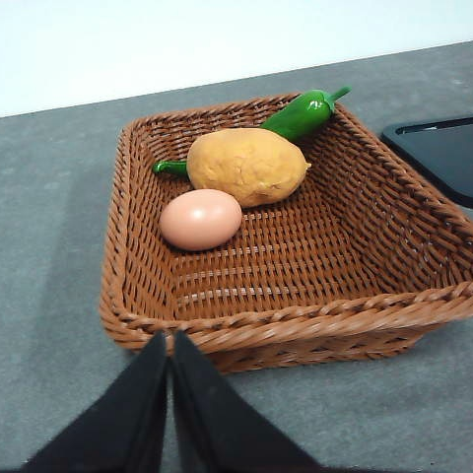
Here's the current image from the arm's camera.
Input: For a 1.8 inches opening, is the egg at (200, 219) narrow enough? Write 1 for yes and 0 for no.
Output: 0
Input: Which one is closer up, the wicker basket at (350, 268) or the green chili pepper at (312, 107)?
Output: The wicker basket
